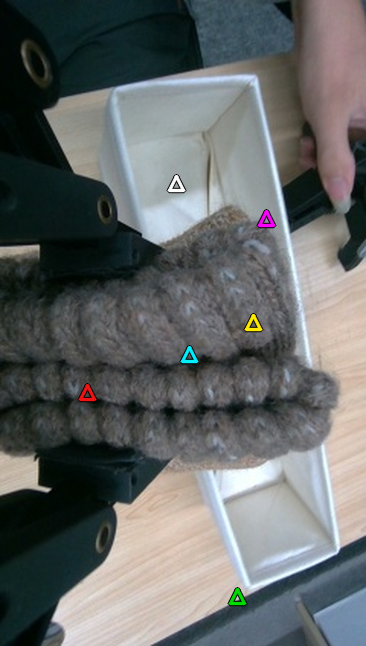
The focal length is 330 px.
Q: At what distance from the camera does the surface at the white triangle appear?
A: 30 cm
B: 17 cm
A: A
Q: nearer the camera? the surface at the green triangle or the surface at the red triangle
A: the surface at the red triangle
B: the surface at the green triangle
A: A
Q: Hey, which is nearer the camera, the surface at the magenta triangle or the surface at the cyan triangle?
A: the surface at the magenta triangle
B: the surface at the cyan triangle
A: B
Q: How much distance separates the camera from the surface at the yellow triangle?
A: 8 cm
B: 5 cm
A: A
